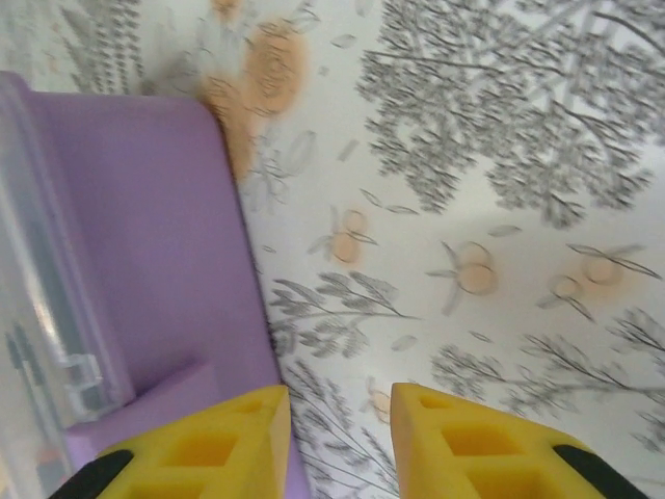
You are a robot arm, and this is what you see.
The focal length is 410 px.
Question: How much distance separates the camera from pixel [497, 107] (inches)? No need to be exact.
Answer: 4 inches.

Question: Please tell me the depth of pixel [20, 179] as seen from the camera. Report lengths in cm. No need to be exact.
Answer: 11 centimeters.

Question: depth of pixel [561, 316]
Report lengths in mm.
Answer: 100 millimeters.

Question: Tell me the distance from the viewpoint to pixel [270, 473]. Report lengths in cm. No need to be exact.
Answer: 7 centimeters.

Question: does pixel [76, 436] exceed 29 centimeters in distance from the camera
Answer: No.

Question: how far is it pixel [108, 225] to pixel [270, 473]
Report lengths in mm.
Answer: 97 millimeters.

